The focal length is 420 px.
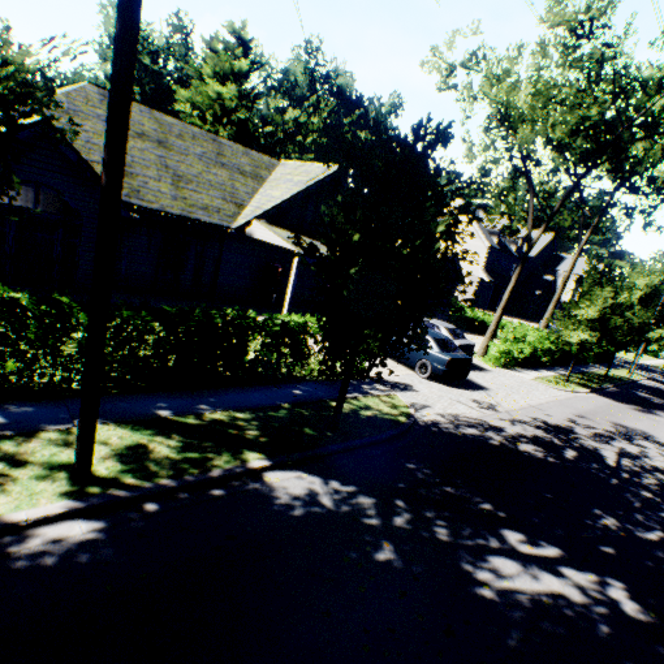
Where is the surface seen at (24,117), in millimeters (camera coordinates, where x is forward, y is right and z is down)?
(4664, -3109, -2161)

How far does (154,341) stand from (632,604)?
9411mm

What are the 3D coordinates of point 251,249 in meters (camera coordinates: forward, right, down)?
(21.09, -3.84, -3.99)

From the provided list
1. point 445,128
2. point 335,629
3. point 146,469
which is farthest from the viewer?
point 445,128

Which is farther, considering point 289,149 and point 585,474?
point 289,149

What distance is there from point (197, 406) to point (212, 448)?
5.57 ft

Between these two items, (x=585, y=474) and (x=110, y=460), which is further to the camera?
(x=585, y=474)

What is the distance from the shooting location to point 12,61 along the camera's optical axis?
4627 millimetres

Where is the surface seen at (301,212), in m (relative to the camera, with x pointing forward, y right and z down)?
(22.25, -1.50, -6.12)

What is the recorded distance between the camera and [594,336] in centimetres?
1967

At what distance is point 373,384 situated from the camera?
13012 millimetres

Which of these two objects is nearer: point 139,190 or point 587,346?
point 139,190

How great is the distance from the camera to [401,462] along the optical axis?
856cm

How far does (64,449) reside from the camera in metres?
6.46

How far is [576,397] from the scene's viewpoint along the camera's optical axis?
726 inches

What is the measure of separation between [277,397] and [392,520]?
15.1 ft

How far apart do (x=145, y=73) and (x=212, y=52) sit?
17696 millimetres

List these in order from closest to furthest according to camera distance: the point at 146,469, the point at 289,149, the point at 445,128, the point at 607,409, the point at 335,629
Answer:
the point at 335,629, the point at 146,469, the point at 445,128, the point at 607,409, the point at 289,149

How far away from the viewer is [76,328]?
7766 millimetres

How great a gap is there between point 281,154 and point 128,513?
57344 mm

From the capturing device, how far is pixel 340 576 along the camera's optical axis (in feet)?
17.0

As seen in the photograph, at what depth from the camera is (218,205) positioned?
2016 centimetres

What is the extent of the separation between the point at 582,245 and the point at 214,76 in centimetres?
4526
